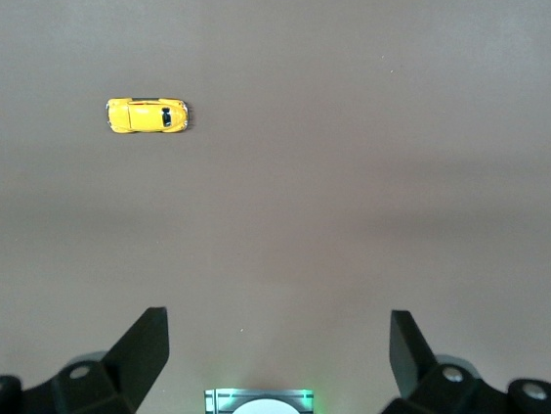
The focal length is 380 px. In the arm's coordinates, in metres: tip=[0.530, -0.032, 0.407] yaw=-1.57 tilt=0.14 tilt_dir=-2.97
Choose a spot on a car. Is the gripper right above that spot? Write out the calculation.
Car: pixel (147, 115)
Where the gripper would land: (290, 152)
Error right in the image ~ -0.190 m
Error up in the image ~ 0.059 m
Image right, in the arm's axes = (cos(yaw), sin(yaw)) = (cos(-1.57), sin(-1.57)) = (0.001, -1.000)
Image up, in the arm's axes = (-sin(yaw), cos(yaw)) = (1.000, 0.001)
Move = error right * image right + error up * image up = -0.190 * (0.001, -1.000) + 0.059 * (1.000, 0.001) = (0.059, 0.190) m
Target = tip + move = (0.530, -0.032) + (0.059, 0.190) = (0.589, 0.158) m
Length of the move = sqrt(0.059**2 + 0.190**2) = 0.199 m
Lined up (within 0.02 m)? 0.199 >= 0.02, so no
